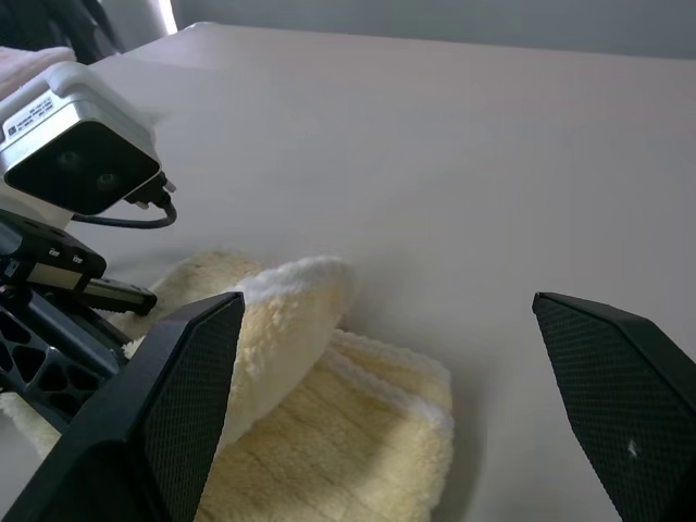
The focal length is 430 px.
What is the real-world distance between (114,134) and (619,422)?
6.52 inches

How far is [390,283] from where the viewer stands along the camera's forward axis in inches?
10.12

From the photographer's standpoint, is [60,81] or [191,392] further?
[60,81]

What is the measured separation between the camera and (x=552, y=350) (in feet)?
0.32

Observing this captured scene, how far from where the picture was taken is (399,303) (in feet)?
0.80

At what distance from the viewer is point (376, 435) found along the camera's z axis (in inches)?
7.05

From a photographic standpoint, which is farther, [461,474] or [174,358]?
[461,474]

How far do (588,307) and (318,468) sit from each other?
0.13 metres

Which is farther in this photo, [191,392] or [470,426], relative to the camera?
[470,426]

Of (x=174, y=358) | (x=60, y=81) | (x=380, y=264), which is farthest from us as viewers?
(x=380, y=264)

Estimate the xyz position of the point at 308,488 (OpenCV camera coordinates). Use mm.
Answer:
(-14, 88, 164)

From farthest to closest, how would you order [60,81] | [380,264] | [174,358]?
[380,264] > [60,81] > [174,358]

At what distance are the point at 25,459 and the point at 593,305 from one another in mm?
231

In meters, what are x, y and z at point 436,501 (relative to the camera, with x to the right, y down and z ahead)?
(0.035, 0.092, 0.162)

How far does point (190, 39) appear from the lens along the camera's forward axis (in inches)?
29.48

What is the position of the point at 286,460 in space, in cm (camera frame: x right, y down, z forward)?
(-2.3, 8.0, 17.1)

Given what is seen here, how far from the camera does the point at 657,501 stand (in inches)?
2.50

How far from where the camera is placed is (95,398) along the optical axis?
61 millimetres

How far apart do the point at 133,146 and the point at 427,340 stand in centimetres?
15.9

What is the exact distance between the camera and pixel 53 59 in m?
0.42

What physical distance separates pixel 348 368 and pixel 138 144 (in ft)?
0.43

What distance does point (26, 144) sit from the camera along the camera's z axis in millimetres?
143
